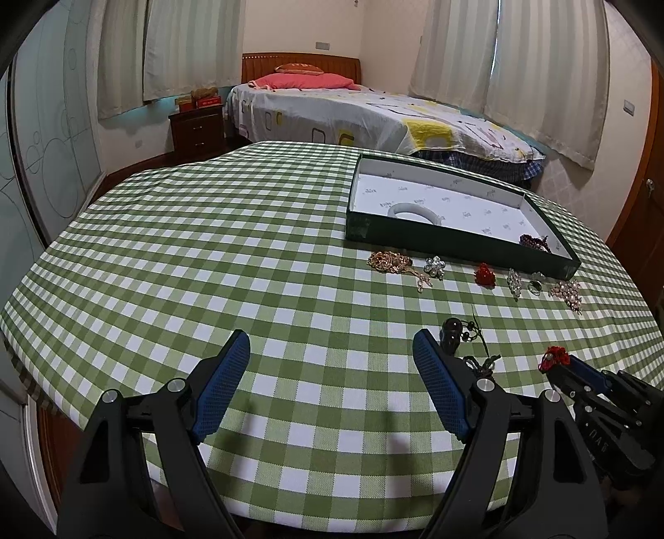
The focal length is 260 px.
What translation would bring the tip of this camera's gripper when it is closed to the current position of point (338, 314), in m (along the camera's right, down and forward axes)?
(0.006, 0.002, 0.067)

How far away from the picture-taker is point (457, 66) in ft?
4.49

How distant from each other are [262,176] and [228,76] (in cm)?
218.8

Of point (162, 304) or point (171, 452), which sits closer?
point (171, 452)

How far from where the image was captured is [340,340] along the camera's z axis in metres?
0.18

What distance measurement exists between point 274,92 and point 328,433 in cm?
180.3

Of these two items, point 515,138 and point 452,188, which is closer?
point 452,188

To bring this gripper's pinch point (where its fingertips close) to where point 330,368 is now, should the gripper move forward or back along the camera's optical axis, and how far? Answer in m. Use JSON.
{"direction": "forward", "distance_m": 0.031}

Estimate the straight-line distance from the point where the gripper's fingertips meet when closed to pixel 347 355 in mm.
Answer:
49

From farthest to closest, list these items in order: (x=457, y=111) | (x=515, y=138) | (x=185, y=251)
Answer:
(x=457, y=111) > (x=515, y=138) > (x=185, y=251)

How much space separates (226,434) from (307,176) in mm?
373

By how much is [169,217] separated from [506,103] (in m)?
2.07

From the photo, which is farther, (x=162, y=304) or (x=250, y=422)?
(x=162, y=304)

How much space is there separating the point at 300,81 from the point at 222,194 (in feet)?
6.54

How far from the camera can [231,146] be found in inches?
81.96

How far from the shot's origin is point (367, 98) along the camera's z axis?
108.0cm

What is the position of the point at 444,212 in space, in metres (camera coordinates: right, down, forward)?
(0.163, -0.080, 0.341)

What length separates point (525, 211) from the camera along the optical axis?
37.4 cm

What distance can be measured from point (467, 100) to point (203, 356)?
220.2 cm

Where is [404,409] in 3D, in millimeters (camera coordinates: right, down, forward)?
(46, 91, 141)

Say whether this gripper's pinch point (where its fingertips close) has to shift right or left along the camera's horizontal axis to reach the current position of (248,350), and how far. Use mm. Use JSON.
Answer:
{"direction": "left", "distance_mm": 39}

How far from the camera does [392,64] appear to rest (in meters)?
1.98

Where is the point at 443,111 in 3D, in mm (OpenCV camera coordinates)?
(708, -989, 1289)

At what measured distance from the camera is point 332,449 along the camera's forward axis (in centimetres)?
12.0

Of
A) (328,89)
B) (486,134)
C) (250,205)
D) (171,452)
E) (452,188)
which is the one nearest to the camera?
(171,452)

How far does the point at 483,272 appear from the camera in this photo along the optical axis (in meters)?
0.23

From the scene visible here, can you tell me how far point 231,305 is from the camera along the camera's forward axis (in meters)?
0.20
